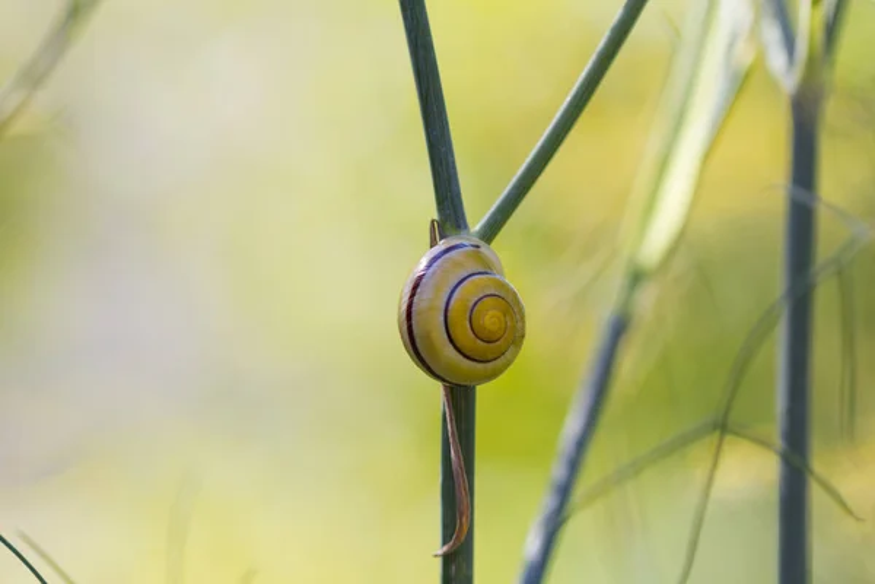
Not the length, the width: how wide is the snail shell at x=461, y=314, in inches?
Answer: 0.7 inches
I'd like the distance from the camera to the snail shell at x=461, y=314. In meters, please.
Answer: 0.208 meters
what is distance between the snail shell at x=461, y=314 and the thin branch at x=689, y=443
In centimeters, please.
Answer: 4.0 centimeters
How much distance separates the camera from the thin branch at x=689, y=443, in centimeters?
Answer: 21.5 centimeters
